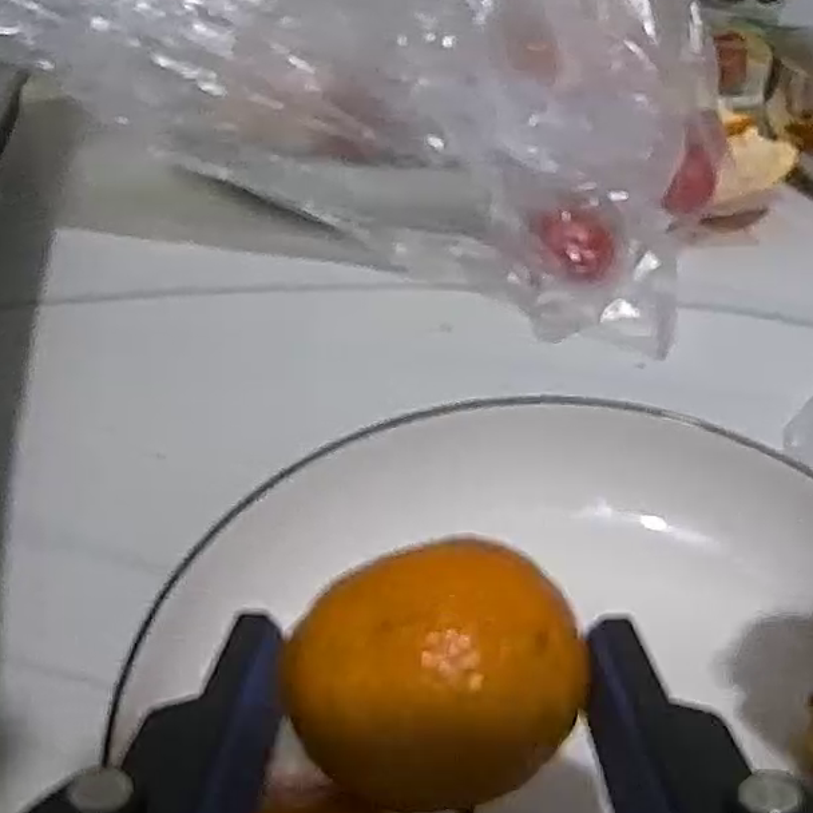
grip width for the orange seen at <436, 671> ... 4.1 cm.
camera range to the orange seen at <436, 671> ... 10.1 cm.
